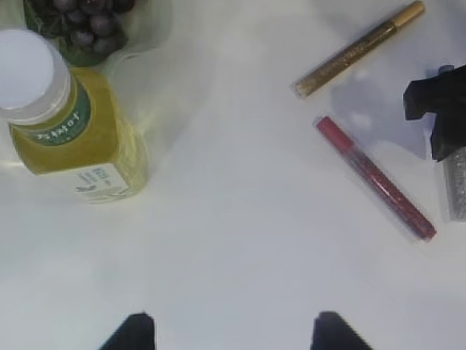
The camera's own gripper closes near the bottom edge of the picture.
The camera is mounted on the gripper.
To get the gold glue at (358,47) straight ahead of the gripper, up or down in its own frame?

up

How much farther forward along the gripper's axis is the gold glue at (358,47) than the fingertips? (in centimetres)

35.9

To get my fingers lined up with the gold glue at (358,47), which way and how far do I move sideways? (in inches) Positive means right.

4.2

